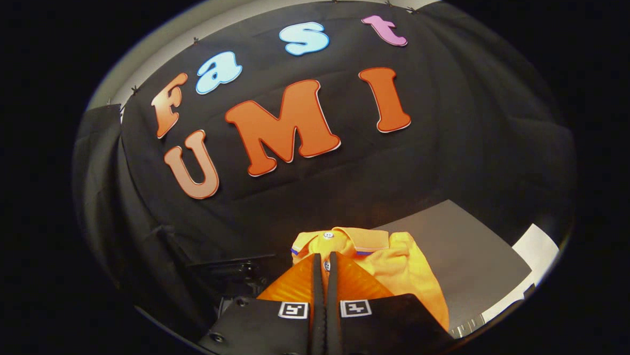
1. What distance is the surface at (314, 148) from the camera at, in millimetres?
644
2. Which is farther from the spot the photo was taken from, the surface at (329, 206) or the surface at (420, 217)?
surface at (329, 206)
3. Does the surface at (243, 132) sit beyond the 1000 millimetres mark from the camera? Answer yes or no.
No.
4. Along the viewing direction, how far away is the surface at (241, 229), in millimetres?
757
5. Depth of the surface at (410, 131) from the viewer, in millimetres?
614
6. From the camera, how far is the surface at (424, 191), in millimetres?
700
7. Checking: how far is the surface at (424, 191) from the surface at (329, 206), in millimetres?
464
